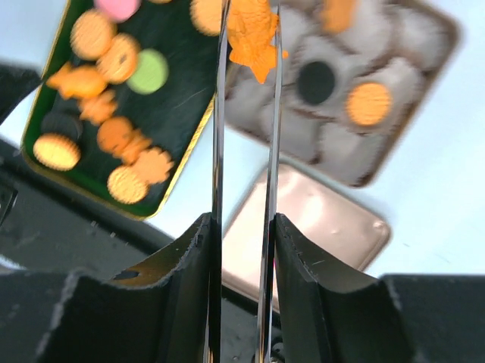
In a left-to-right mirrored copy of this picture, which half holds the part of the tin near (x=443, y=45): right or left? Answer: Left
Where should a robot be, right or left of the tin near (x=443, y=45), to push it away from the side edge of the picture it's nearest? Answer: Right
Assuming identical actual sizes, which would cover more pixels: the orange fish-shaped cookie near (x=254, y=38) or the dark cookie near (x=316, y=82)? Answer: The orange fish-shaped cookie
If the two objects were actually the same size, which would look bigger in the image, the orange fish-shaped cookie near (x=254, y=38) or the dark cookie near (x=316, y=82)? Answer: The orange fish-shaped cookie
